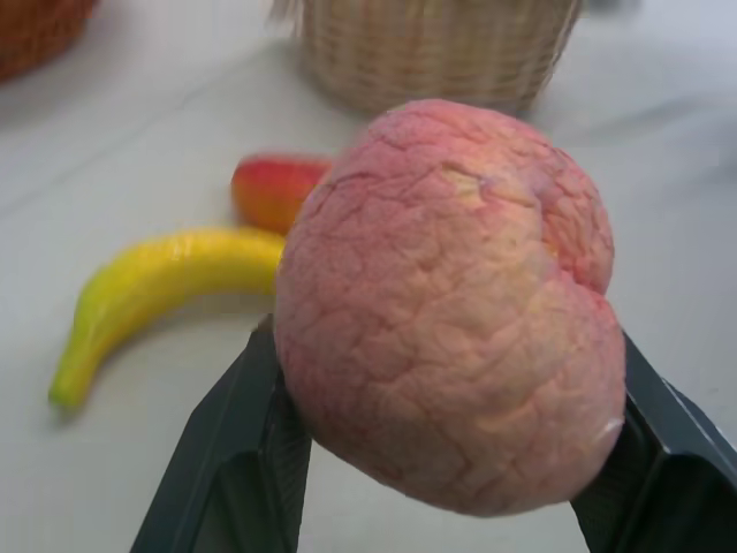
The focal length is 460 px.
Seen from the camera, the pinkish round peach lies at a depth of 5.4 cm.
The width of the pinkish round peach is 5.0 cm.
The curved yellow banana is at a depth of 19.2 cm.
